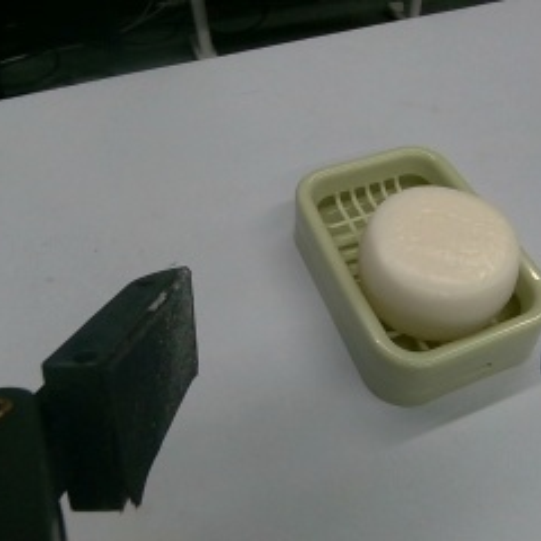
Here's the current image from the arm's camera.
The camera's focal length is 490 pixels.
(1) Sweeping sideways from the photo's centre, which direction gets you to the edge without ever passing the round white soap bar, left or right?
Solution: left
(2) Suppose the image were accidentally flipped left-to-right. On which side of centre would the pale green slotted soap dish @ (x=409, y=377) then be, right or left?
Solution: left
